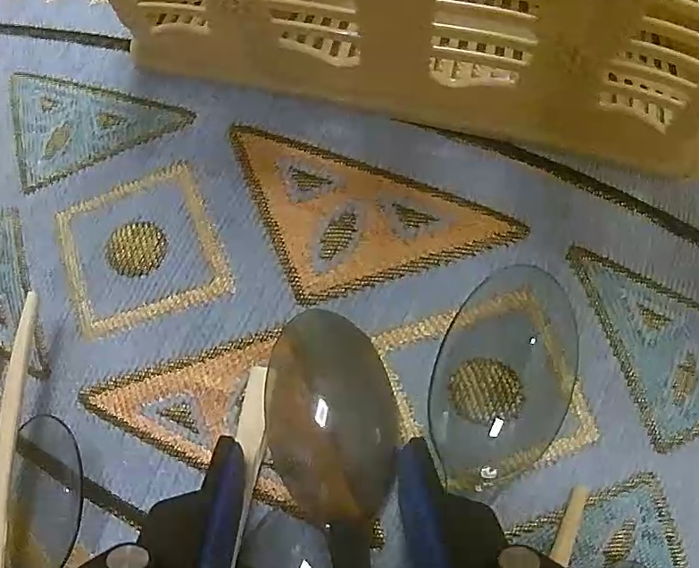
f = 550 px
Pixel (273, 229) appears at a camera distance of 0.15 meters.
Pixel (435, 331) appears at a camera distance of 0.14 meters.
Pixel (583, 347) appears at a camera distance of 0.13 meters.
Pixel (428, 245) appears at a camera distance of 0.14 meters.
Pixel (32, 557) appears at a camera distance of 0.13 meters.
